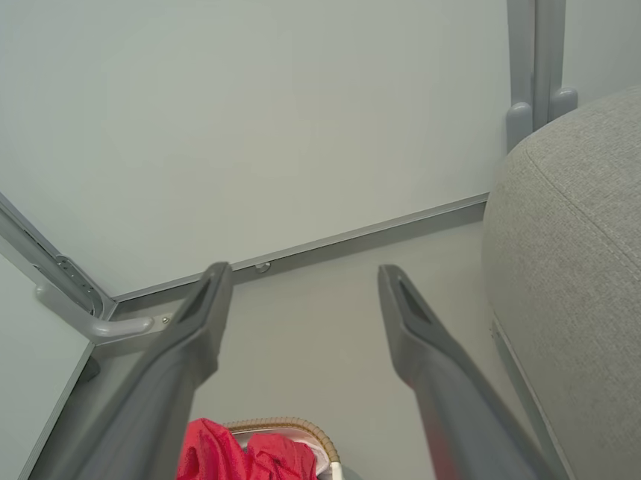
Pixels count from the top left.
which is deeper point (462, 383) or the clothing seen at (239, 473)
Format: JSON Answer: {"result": "clothing seen at (239, 473)"}
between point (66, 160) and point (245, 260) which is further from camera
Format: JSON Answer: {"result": "point (245, 260)"}
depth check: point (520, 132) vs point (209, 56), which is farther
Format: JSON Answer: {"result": "point (520, 132)"}
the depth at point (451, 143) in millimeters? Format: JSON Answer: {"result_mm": 650}
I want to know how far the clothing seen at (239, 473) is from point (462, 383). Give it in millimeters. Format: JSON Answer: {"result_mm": 375}
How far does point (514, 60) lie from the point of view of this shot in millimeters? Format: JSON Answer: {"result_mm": 570}
